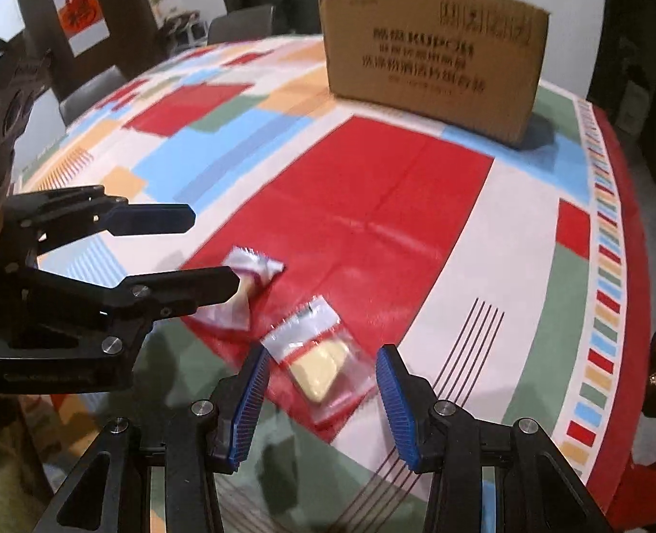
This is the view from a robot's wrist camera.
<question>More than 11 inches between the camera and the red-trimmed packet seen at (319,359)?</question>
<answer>No.</answer>
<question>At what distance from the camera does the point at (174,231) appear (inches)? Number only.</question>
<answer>6</answer>
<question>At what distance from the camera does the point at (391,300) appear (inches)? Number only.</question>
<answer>7</answer>
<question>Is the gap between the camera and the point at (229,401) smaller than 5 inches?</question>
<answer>Yes.</answer>
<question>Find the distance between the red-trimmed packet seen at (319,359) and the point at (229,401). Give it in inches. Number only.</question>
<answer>3</answer>
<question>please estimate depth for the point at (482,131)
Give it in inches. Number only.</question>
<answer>10</answer>
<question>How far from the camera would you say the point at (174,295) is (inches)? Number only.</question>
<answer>4</answer>
